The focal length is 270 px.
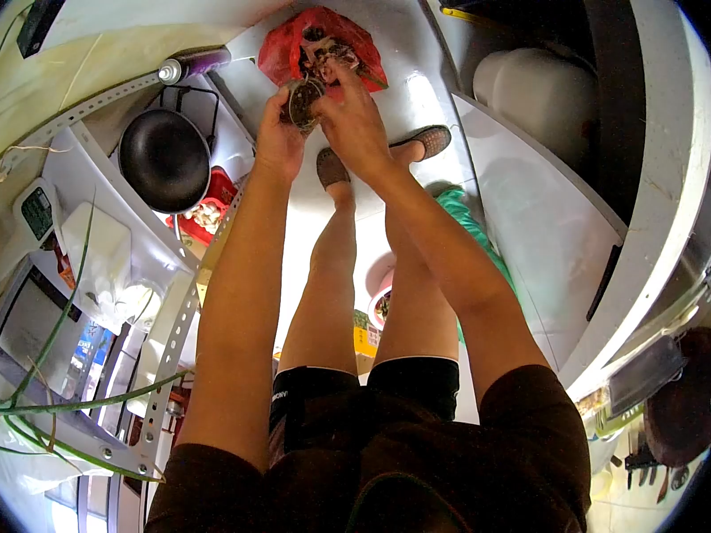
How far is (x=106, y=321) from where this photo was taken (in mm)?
406

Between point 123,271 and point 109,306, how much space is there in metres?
0.136

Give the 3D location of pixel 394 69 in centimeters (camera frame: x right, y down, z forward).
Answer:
(12.5, -57.5, 64.5)

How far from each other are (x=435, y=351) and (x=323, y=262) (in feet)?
1.038

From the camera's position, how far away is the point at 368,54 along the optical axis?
538 millimetres

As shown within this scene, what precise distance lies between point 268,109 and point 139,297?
0.430m

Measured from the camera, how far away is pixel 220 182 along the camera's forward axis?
27.81 inches

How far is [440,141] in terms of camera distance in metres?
0.759

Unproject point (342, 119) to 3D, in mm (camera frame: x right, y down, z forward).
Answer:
(-14, -178, 298)

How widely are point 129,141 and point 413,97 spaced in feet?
2.843

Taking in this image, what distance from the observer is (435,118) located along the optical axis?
0.741 metres

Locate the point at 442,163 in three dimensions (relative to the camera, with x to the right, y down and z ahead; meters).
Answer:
(0.302, -0.352, 0.861)

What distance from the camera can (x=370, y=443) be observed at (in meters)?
0.457

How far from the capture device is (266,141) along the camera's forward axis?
11.67 inches

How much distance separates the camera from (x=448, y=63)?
0.602 meters

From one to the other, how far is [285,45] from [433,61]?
1.424 ft

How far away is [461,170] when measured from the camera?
34.38 inches
